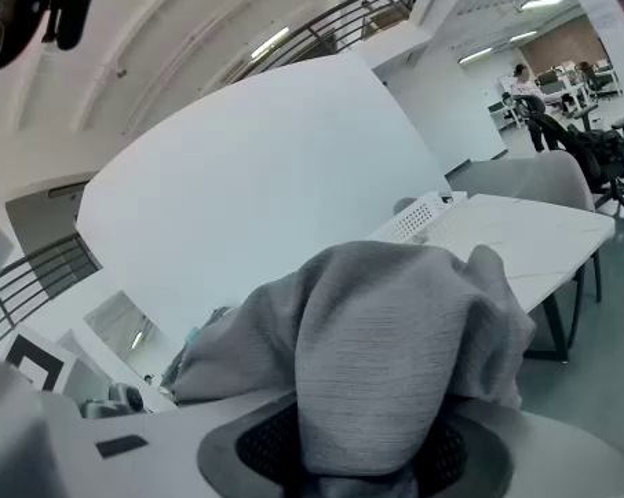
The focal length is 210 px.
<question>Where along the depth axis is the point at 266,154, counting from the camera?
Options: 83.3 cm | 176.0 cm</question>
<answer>176.0 cm</answer>
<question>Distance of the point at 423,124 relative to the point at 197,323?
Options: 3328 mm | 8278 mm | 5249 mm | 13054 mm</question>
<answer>5249 mm</answer>
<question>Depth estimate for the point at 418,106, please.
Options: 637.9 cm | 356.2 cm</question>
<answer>356.2 cm</answer>
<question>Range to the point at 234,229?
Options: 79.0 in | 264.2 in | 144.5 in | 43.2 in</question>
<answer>79.0 in</answer>
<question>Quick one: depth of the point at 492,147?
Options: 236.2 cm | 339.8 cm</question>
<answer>339.8 cm</answer>
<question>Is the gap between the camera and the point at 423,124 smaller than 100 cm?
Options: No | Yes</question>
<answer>No</answer>
